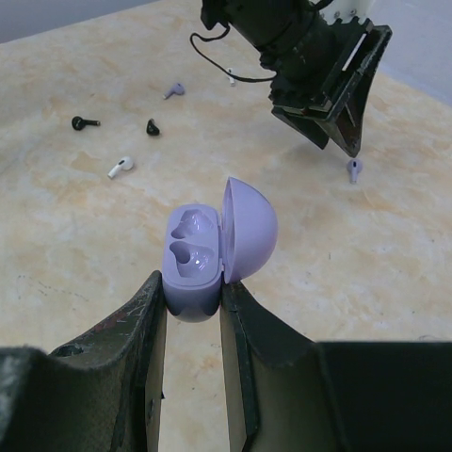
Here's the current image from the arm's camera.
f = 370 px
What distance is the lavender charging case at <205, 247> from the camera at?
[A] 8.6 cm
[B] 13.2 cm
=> B
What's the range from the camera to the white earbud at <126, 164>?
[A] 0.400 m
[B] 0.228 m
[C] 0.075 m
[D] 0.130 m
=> A
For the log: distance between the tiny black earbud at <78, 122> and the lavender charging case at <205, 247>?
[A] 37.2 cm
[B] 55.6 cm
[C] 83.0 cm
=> A
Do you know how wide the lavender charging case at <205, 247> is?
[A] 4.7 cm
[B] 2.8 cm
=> A
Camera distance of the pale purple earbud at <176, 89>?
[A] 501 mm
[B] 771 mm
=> A
